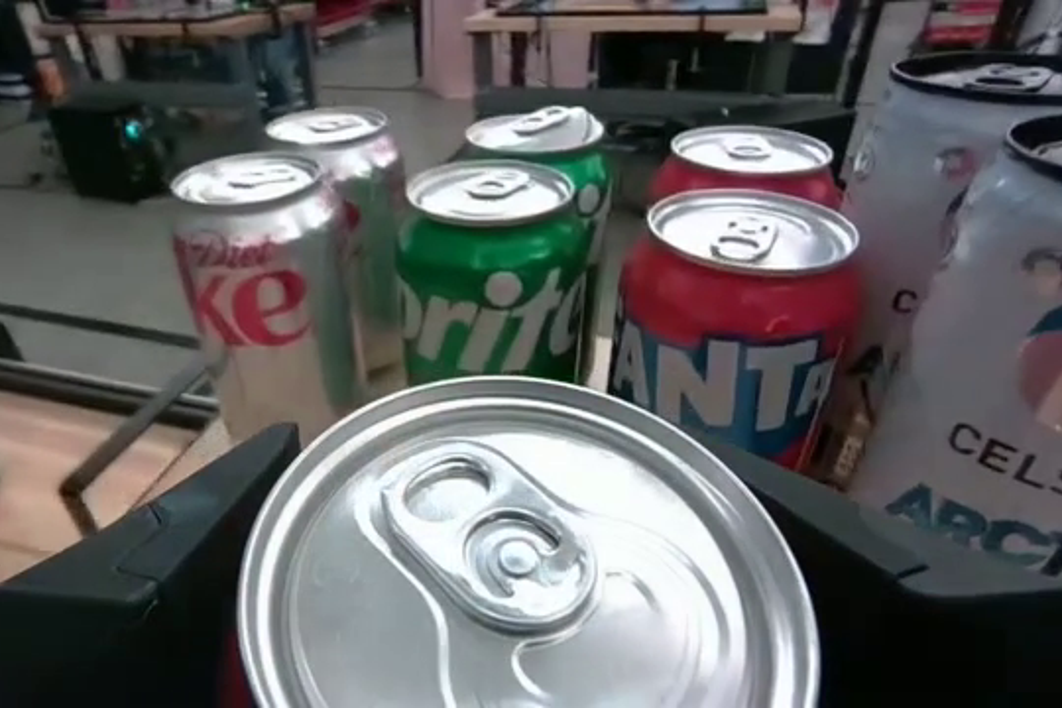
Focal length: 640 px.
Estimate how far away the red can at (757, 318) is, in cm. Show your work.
True size ~ 6.1 cm
Edge pixels: (624, 269), (844, 350)
Size in the image = sqrt((844 - 624)**2 + (350 - 269)**2) = 234 px
Distance = focal length * true size / size in the image = 640 * 6.1 / 234 = 16.7 cm
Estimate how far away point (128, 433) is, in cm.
25.2
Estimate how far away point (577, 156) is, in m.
0.242
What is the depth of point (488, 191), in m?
0.207
